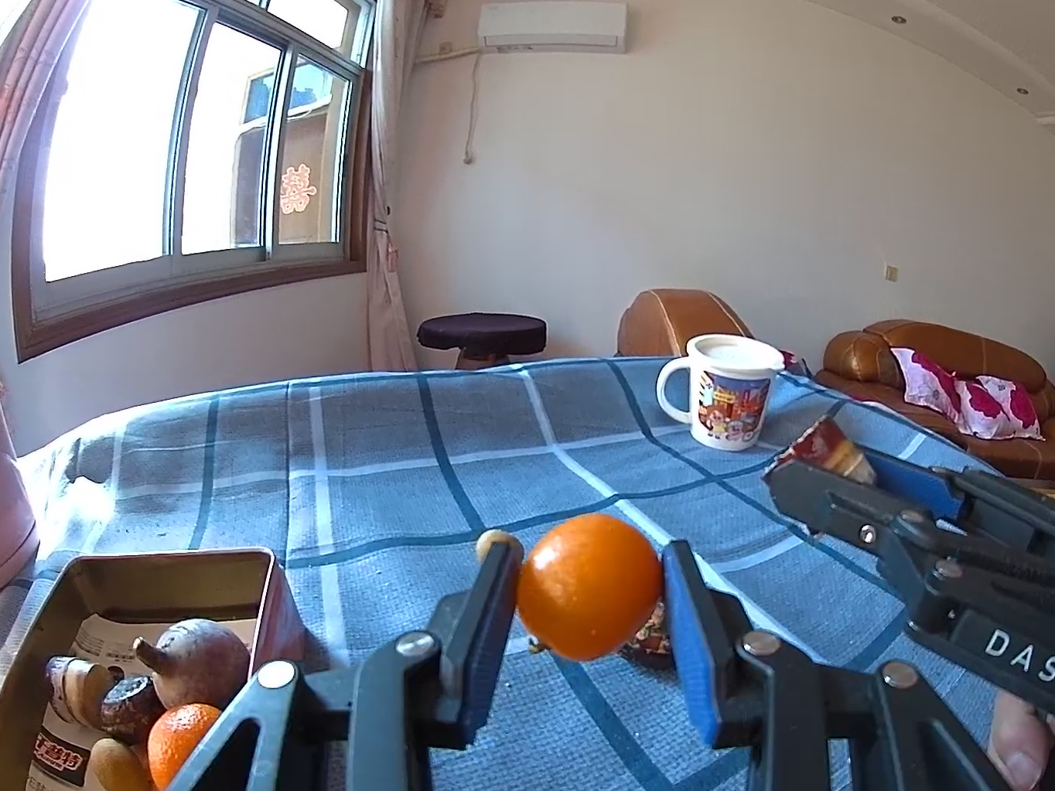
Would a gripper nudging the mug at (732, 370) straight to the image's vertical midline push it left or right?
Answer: left
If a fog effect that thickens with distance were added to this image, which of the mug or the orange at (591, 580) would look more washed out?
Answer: the mug
